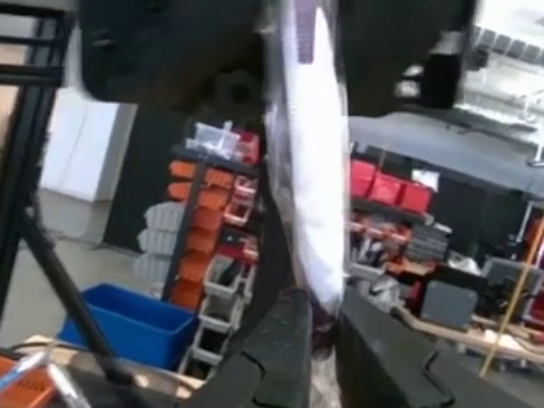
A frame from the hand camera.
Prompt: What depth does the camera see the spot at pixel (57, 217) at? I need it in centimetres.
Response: around 473.9 cm

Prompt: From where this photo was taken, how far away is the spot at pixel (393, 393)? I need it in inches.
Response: around 2.5 in

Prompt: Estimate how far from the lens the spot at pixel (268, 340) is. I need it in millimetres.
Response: around 77 mm

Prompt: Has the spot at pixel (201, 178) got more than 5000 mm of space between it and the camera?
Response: no

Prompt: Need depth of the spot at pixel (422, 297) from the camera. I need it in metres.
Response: around 2.241 m

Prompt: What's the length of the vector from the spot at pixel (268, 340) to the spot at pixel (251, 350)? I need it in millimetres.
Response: around 4 mm

